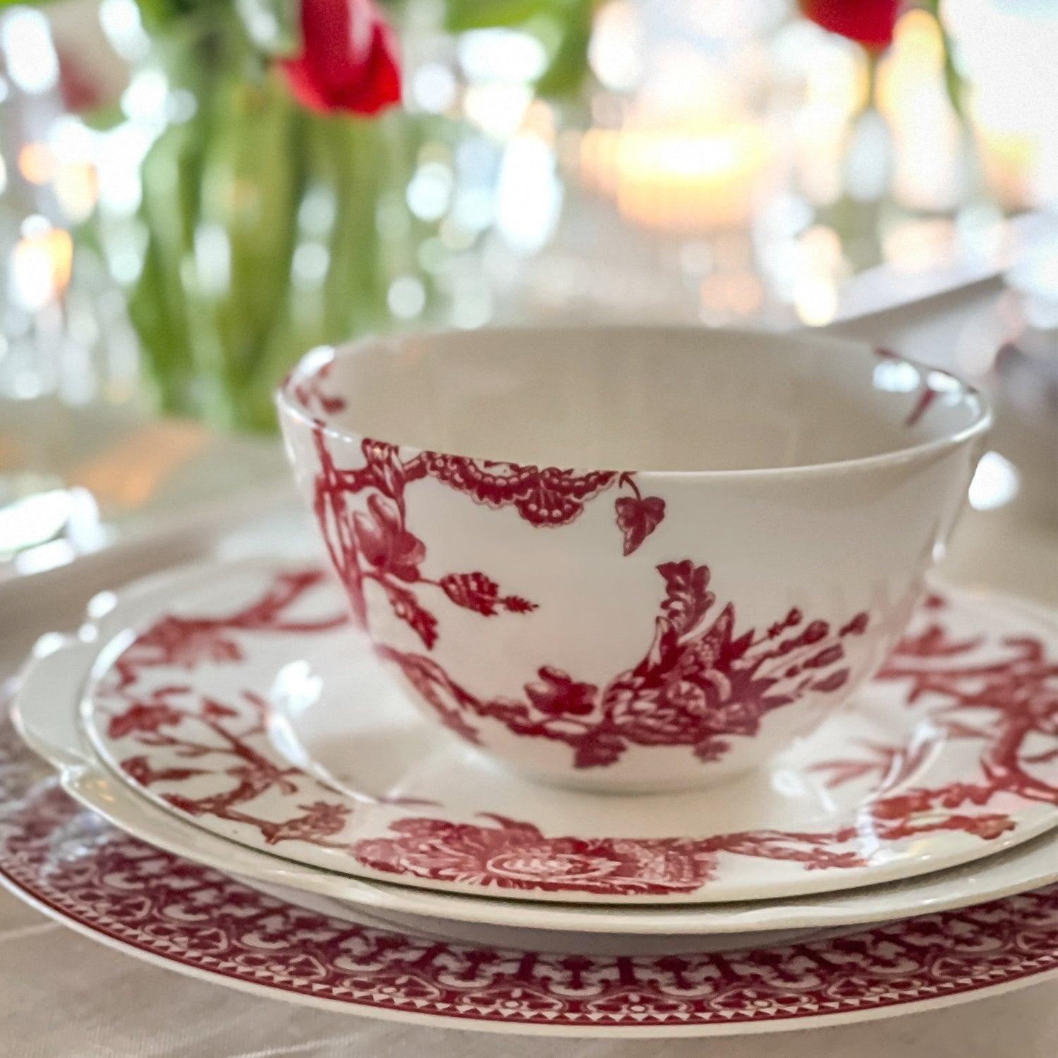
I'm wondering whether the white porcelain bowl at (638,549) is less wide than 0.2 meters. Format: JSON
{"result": true}
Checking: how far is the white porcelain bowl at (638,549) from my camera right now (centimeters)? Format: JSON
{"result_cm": 43.7}
